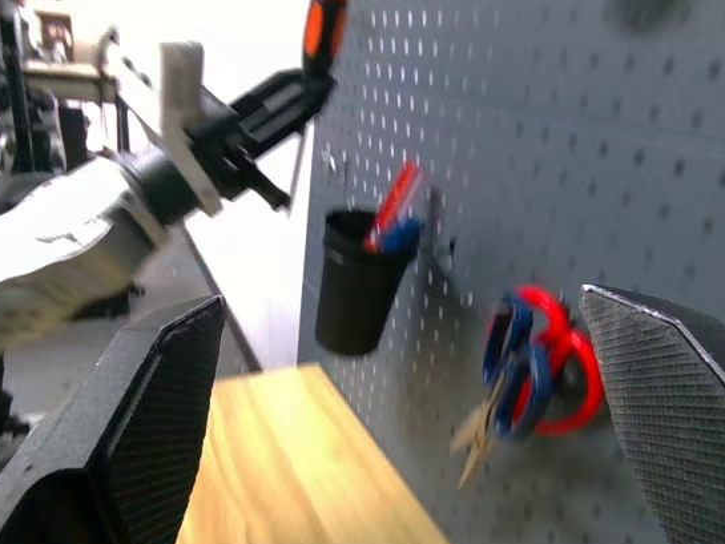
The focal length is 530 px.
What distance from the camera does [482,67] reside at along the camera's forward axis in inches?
15.62

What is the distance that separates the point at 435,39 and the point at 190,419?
0.43 m

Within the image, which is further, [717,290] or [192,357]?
[717,290]

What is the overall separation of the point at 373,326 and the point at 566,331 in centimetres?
18.4

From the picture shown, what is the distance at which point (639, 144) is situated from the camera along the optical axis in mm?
293

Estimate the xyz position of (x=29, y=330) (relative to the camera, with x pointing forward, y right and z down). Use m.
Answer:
(0.295, -0.190, 0.034)

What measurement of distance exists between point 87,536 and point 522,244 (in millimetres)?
357

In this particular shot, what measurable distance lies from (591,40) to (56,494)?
347 mm

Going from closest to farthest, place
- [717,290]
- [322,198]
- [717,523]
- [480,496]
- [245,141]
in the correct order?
[717,523], [717,290], [245,141], [480,496], [322,198]

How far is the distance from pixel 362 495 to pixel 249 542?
0.392 feet

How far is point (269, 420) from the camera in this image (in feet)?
2.05

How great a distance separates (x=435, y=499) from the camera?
54.9 centimetres

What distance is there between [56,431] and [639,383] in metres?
0.09

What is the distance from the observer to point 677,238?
281 millimetres

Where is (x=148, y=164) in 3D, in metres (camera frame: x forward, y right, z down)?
(0.306, -0.126, -0.063)

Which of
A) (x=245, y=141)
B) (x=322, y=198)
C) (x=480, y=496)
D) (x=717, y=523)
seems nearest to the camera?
(x=717, y=523)

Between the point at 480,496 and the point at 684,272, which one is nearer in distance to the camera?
the point at 684,272

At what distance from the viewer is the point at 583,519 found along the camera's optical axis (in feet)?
1.18

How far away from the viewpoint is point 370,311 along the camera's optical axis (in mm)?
453

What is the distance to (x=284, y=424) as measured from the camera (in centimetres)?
61.8

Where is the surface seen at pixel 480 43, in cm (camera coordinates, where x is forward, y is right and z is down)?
(39.6, 8.9, -17.3)

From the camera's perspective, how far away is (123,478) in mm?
62

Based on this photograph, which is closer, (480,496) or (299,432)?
(480,496)
